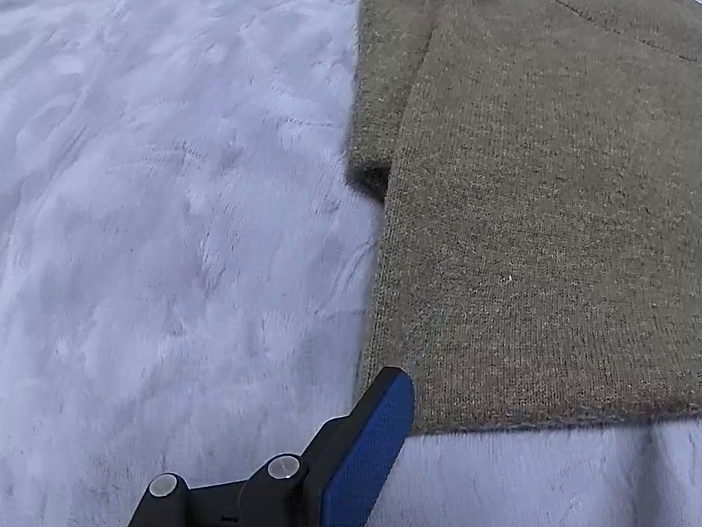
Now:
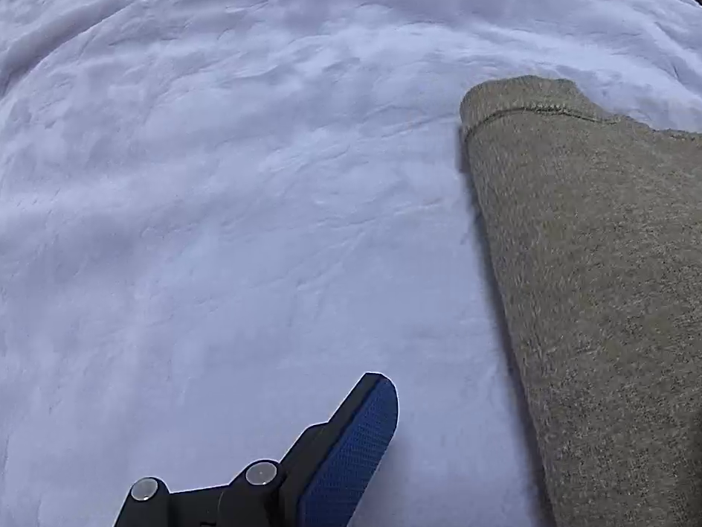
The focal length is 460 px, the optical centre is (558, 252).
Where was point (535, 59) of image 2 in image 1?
out of view
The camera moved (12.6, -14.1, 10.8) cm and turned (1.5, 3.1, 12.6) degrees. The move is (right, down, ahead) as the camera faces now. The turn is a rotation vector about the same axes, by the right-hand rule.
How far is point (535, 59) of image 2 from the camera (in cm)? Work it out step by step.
Match in image 1: out of view, so can't triangulate
Depth ≈ 25.9 cm
